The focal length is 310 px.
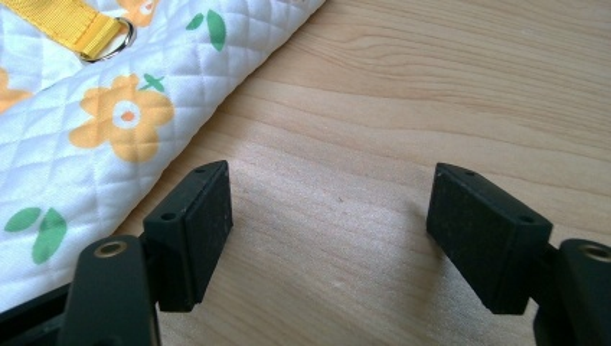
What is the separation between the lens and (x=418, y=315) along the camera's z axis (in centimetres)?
9.3

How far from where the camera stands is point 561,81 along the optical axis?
135 millimetres

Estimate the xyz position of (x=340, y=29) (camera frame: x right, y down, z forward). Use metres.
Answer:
(0.017, -0.069, 0.151)

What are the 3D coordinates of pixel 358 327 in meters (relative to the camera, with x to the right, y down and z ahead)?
(0.015, 0.045, 0.091)

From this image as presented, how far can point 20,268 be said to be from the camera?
8.1cm

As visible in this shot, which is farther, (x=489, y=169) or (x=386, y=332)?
(x=489, y=169)

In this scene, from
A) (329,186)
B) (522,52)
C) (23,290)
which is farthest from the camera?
(522,52)

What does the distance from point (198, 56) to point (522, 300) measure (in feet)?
0.360

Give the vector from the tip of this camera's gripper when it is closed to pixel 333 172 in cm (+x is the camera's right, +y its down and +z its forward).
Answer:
(0.2, -0.7, 0.2)

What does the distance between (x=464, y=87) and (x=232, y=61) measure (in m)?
0.097

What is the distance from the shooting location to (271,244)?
0.335 feet

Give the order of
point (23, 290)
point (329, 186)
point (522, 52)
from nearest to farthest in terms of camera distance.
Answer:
1. point (23, 290)
2. point (329, 186)
3. point (522, 52)

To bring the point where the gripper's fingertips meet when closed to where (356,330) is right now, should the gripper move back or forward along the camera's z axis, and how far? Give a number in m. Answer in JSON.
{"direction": "back", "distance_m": 0.022}

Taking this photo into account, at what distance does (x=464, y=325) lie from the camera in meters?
0.091

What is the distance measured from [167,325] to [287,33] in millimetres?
119

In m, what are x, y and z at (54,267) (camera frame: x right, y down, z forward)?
(-0.067, 0.025, 0.083)

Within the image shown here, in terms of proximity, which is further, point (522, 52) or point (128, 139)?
point (522, 52)

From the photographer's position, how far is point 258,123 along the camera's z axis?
124 mm

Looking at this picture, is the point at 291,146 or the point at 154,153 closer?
the point at 154,153

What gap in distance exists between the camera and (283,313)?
9.3 cm

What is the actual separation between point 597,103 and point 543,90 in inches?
0.82

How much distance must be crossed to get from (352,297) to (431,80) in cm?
9.7

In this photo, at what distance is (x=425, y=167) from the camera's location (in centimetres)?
11.5

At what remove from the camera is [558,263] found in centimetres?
5.4

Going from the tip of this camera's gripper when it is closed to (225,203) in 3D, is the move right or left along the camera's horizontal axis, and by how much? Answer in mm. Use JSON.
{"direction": "left", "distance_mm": 31}

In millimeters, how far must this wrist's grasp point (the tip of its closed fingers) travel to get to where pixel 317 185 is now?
5

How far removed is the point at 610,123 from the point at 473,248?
10.8cm
